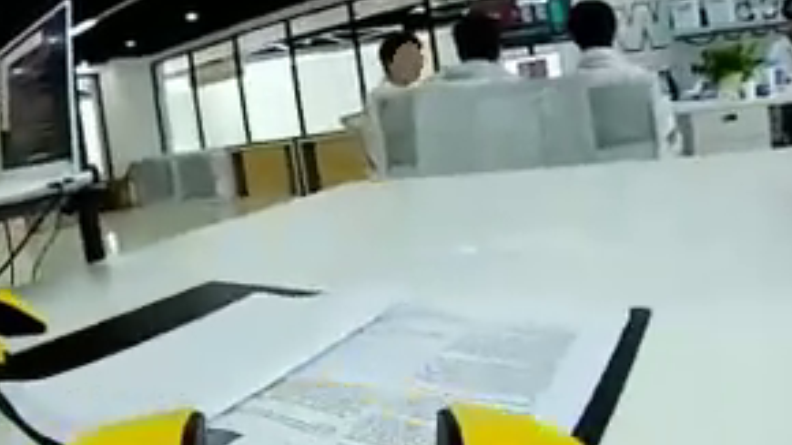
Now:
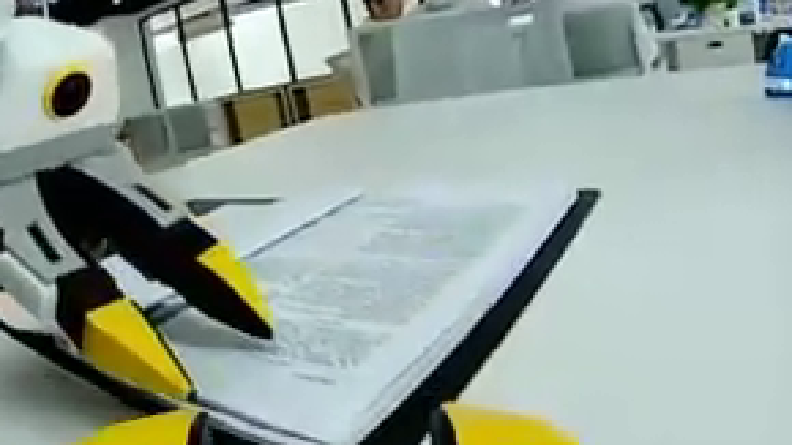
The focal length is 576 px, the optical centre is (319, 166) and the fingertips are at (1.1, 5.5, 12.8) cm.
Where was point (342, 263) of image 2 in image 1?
[401, 395]
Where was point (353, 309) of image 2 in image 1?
out of view
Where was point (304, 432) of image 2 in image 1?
out of view
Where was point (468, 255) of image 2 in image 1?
[529, 390]
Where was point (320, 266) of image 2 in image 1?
[378, 397]
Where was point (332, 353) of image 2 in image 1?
out of view
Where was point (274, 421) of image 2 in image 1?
out of view
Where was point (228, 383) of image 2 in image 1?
out of view
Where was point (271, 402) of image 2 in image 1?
out of view
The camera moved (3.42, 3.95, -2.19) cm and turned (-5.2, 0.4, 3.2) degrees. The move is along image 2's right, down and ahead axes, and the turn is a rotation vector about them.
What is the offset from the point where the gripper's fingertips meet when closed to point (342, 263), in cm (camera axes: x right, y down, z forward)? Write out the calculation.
Same point in image 1: (401, 395)
Lens distortion: too large to triangulate
Depth by eye: about 34.9 cm
Right of the camera = (x - centre x) * depth / focal length = (342 - 319) * 34.9 / 576 = 1.4 cm
Down from the camera = (y - centre y) * depth / focal length = (263 - 166) * 34.9 / 576 = 5.9 cm
From the fingertips = (right, down, depth) - fingertips = (1.4, 5.9, 34.9) - (1.1, 5.5, 12.8) = (0.3, 0.4, 22.1) cm
Between the fingers? no
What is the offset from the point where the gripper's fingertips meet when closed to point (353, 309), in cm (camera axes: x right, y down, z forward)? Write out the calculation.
Same point in image 1: out of view, so can't triangulate
Depth by eye: about 28.0 cm
Right of the camera: about 1.7 cm
Down from the camera: about 7.2 cm
From the fingertips = (right, down, depth) - fingertips = (1.7, 7.2, 28.0) - (1.1, 5.5, 12.8) = (0.6, 1.7, 15.2) cm
Between the fingers? no
